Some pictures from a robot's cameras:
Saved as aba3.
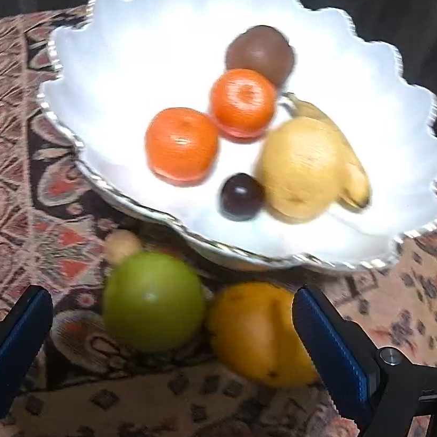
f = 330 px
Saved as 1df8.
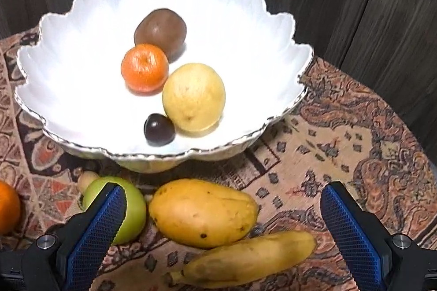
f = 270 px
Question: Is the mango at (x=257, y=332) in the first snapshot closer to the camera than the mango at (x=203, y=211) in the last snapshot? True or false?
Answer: true

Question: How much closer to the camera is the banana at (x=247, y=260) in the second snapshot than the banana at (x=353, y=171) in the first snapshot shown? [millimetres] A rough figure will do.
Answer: 37 millimetres

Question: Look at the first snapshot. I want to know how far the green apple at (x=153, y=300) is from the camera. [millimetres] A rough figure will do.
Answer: 132 millimetres

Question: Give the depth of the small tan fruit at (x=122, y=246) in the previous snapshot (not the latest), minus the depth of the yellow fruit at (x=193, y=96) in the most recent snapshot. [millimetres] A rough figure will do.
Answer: -37 millimetres

